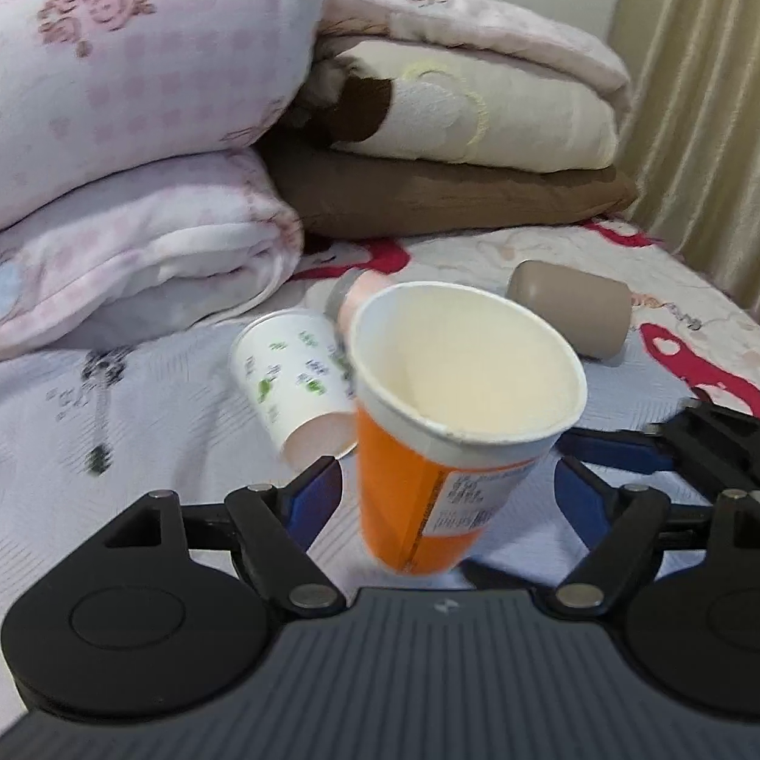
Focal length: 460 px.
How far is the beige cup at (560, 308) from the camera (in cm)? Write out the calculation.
Actual span ≈ 11.4 cm
Edges: (506, 293), (629, 327)
Span in the image = √((629 − 506)² + (327 − 293)²) = 128 px
Depth = focal length × actual span ÷ span in the image = 460 × 11.4 ÷ 128 = 41.0 cm
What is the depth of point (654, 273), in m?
0.695
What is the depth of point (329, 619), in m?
0.052
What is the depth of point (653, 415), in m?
0.373
